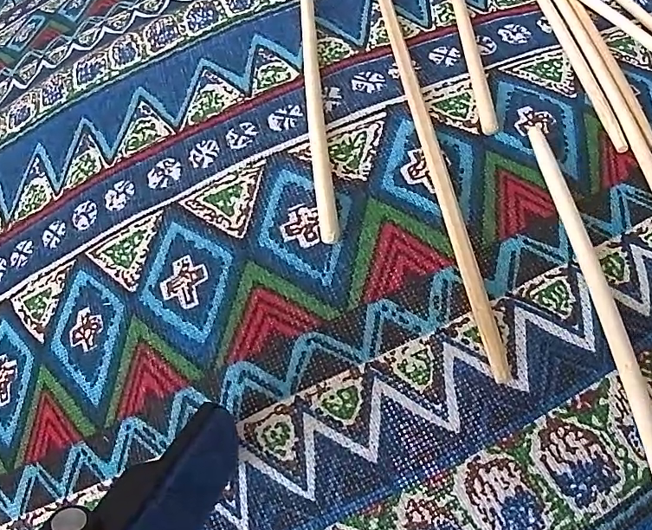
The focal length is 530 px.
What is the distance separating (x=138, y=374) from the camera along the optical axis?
0.441 ft

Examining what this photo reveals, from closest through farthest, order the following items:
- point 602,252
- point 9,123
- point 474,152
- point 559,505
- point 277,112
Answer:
point 559,505
point 602,252
point 474,152
point 277,112
point 9,123

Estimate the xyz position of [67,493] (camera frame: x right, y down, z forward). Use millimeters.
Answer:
(-72, 59, 122)

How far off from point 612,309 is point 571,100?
2.86 inches

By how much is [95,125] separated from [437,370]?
15.7 centimetres

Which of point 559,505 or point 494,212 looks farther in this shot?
point 494,212

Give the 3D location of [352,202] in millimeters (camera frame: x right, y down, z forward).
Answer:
(7, -17, 146)

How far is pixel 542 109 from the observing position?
150mm

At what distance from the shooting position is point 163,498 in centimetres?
8.3

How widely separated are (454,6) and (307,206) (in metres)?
0.10

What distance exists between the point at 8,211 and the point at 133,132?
60 millimetres

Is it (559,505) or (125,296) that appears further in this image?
(125,296)

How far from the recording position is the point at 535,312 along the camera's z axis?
11.9 centimetres

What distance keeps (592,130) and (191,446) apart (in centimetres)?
13.8

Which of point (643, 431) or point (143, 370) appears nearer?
point (643, 431)

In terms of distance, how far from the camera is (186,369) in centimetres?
13.2

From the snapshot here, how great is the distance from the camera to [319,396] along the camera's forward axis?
121 mm

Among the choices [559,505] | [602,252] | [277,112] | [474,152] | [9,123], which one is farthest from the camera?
[9,123]

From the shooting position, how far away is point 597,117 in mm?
144

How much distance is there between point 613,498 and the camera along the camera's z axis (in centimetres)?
9.4

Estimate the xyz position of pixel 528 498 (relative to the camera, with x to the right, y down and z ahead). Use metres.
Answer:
(0.040, 0.050, 0.099)

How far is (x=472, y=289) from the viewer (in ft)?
0.41

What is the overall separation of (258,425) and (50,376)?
69 mm
